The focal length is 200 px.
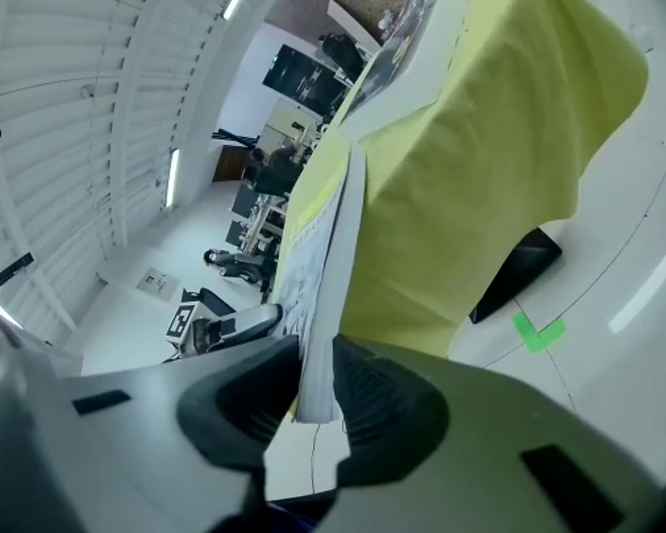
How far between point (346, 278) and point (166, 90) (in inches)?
147.64

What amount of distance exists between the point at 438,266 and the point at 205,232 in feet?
15.312

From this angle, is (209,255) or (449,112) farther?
(209,255)

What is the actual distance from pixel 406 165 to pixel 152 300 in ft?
11.835

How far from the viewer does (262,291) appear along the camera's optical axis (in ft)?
12.153

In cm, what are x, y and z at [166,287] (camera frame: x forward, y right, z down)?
(261.3, -265.7, 41.6)

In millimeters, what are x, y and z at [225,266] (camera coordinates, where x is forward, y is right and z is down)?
(2403, -1401, 25)

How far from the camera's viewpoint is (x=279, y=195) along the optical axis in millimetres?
2178

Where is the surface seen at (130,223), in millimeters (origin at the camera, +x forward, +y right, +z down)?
(2476, -3577, -663)

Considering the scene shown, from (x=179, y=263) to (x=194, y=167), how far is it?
2.198 meters

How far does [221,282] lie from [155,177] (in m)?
2.363

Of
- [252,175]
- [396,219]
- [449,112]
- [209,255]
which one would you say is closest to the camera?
[449,112]

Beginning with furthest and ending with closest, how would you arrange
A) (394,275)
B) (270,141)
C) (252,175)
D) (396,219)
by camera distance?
(270,141)
(252,175)
(394,275)
(396,219)

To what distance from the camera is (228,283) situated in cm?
339.5

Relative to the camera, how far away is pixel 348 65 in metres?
1.365

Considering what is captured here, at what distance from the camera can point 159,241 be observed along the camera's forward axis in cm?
299.3

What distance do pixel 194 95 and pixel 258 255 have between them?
10.073 ft

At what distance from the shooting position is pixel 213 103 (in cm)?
263.5

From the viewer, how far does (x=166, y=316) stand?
7.767ft

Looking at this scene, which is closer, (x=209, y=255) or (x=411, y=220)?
(x=411, y=220)

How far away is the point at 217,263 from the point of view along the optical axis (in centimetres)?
235.0

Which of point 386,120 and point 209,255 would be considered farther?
point 209,255

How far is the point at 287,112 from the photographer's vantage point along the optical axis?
4593 millimetres
